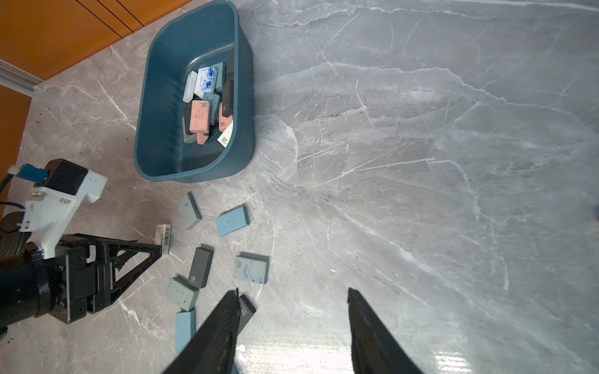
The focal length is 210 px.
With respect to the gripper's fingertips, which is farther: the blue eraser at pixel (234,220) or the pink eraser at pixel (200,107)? The pink eraser.
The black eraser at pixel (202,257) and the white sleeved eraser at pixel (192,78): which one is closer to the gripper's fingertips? The black eraser.
